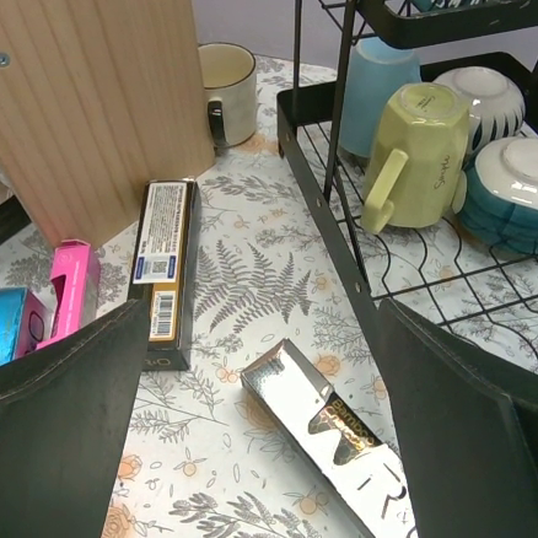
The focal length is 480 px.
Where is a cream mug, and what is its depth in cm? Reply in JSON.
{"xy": [226, 90], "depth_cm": 49.5}
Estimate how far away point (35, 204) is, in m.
0.40
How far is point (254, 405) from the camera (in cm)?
37.9
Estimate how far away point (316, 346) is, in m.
0.41
